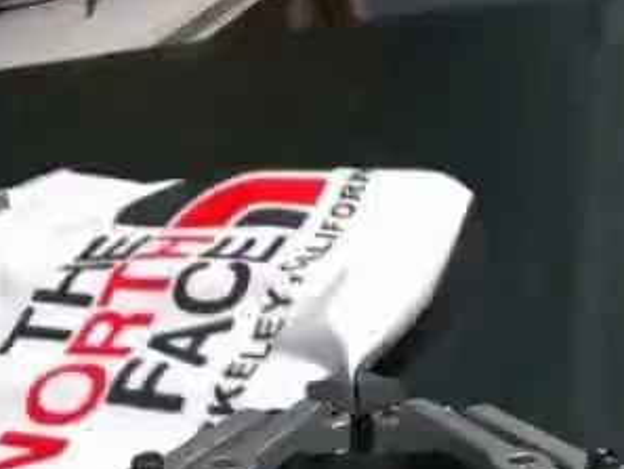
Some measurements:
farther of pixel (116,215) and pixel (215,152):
Pixel (215,152)
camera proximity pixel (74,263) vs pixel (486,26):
Pixel (74,263)
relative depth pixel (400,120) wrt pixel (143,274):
14.3 cm
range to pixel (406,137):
42.2 cm
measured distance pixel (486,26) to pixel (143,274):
37.7 cm
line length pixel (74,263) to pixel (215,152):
17.8 cm
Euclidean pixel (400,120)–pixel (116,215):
19.1 cm
